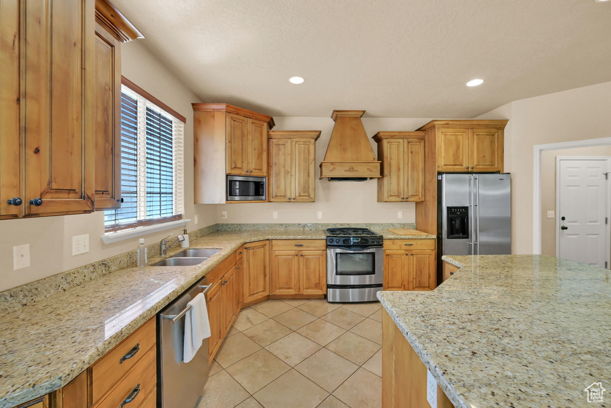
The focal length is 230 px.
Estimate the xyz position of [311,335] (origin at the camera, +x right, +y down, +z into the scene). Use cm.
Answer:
(7, 137, 241)

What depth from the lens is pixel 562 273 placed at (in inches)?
57.7

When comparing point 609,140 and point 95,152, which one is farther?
point 609,140

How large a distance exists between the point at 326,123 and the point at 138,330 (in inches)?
139

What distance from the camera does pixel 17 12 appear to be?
79cm

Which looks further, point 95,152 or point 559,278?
point 559,278

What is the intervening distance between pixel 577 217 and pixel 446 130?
2701 mm

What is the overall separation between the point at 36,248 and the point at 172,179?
1429 mm

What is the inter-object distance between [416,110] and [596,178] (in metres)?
3.16

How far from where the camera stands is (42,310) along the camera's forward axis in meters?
1.06

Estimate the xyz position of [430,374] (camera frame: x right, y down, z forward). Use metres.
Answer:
(0.43, 0.59, 0.81)

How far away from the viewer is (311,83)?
2650 mm

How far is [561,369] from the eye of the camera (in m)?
0.63

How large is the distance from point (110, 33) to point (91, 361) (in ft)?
5.20

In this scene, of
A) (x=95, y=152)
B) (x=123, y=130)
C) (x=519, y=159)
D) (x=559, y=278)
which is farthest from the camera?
(x=519, y=159)

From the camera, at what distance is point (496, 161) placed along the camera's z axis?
131 inches

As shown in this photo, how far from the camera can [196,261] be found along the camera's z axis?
214cm

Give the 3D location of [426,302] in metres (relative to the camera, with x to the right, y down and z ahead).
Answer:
(0.55, 0.45, 1.06)

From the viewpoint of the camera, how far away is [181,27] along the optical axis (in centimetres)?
176

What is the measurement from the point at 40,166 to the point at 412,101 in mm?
3595

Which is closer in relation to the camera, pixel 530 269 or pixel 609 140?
pixel 530 269

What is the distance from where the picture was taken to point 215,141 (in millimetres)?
2938

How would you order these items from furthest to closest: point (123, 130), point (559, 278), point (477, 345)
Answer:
1. point (123, 130)
2. point (559, 278)
3. point (477, 345)
